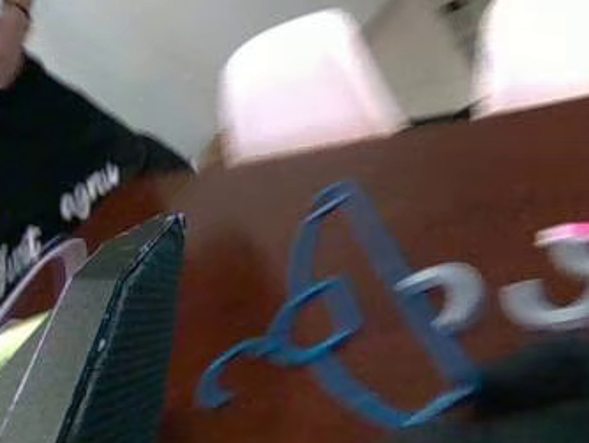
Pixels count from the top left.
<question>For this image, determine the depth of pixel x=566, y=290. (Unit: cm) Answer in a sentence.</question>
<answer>Measured from the camera, pixel x=566, y=290 is 42.2 centimeters away.</answer>
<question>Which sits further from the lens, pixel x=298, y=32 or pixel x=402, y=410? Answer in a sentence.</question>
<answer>Of pixel x=402, y=410 and pixel x=298, y=32, the one with the larger depth is pixel x=298, y=32.</answer>
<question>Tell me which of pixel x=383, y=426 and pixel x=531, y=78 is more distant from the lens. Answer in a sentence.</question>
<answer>In terms of distance to the camera, between pixel x=383, y=426 and pixel x=531, y=78 the larger belongs to pixel x=531, y=78.</answer>
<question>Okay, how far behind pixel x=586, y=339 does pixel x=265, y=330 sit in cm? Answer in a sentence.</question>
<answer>Relative to the camera, pixel x=265, y=330 is deeper than pixel x=586, y=339 by 18.9 centimeters.</answer>
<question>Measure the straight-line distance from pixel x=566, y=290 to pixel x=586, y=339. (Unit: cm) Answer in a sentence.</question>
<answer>Measured in 3D, the distance from pixel x=566, y=290 to pixel x=586, y=339 is 4.7 centimeters.</answer>
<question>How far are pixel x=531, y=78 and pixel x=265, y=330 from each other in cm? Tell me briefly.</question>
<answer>Straight-line distance, pixel x=531, y=78 to pixel x=265, y=330: 39.9 centimeters.</answer>
